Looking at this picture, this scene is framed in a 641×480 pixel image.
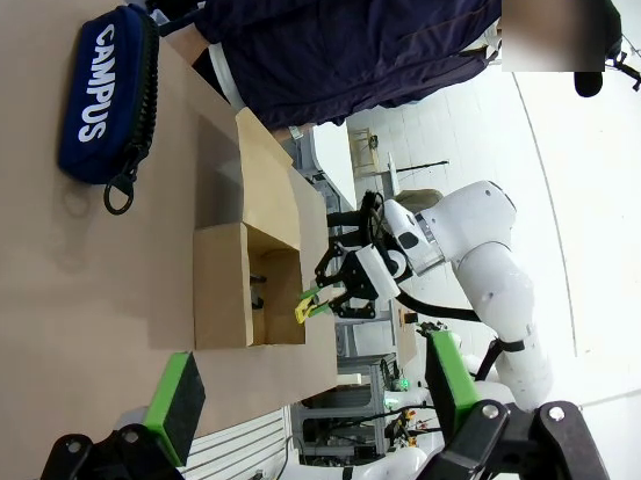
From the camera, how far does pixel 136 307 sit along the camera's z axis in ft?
1.559

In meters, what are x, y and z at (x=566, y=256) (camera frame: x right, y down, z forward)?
(2.550, 0.185, 3.854)

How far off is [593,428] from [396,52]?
4.321 m

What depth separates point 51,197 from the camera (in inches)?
14.48

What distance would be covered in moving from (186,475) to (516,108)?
485.4 centimetres

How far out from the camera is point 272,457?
1.021m

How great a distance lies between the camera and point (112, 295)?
0.439m

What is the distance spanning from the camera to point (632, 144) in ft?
12.154

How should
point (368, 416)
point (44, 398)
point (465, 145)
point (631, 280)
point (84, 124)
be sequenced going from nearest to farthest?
point (44, 398)
point (84, 124)
point (368, 416)
point (631, 280)
point (465, 145)

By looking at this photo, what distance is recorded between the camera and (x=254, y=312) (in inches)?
30.49

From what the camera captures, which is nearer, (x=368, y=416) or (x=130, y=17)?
(x=130, y=17)

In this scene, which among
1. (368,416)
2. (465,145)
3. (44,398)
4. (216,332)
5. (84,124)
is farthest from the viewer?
(465,145)

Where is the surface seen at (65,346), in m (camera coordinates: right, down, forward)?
(-0.255, 0.109, 0.360)

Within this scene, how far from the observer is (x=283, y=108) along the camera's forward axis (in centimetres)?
89.6

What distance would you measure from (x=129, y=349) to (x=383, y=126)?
4786mm

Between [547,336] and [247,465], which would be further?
[547,336]

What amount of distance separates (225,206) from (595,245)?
4283 millimetres

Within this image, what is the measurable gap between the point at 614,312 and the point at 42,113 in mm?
4665

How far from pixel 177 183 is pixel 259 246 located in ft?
0.705

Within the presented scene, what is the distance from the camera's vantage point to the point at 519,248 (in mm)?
4067

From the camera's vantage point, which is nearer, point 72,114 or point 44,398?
point 44,398

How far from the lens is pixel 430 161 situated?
15.080 ft

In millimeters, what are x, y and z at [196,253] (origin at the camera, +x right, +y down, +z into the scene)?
(-185, 20, 611)
